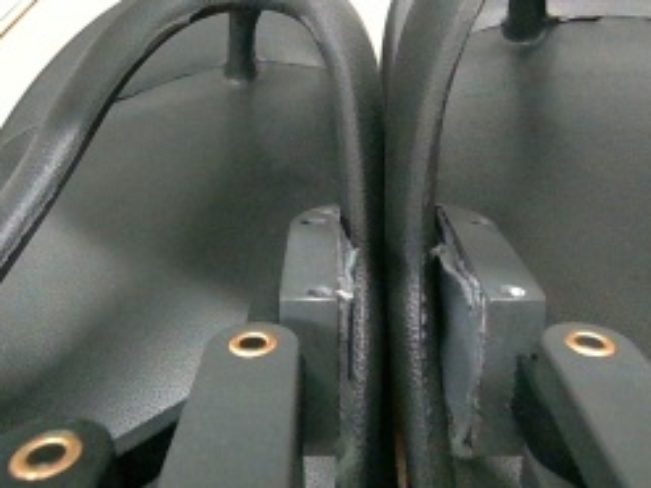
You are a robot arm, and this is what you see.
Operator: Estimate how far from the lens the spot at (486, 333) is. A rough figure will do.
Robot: The photo places the spot at (486, 333) at a depth of 3 in.
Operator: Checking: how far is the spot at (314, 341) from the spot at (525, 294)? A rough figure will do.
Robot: Measured in 3D, the distance from the spot at (314, 341) to the spot at (525, 294) is 1 in.
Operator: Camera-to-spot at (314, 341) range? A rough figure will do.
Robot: The depth of the spot at (314, 341) is 3 in.
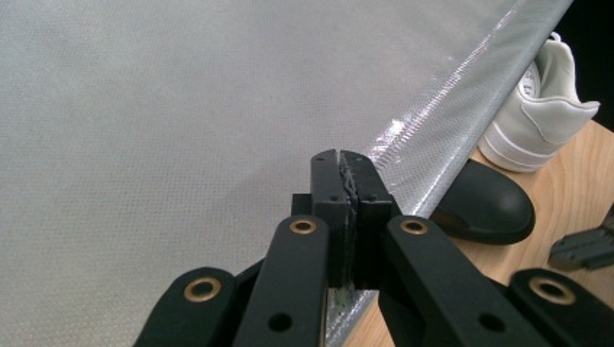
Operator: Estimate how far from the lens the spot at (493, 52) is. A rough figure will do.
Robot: The photo places the spot at (493, 52) at a depth of 6 in.
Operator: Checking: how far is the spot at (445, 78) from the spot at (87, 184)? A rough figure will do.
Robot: Measured in 3D, the distance from the spot at (445, 78) to the spot at (87, 184) is 7 in.
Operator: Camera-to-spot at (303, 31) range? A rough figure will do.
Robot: The depth of the spot at (303, 31) is 7 in.
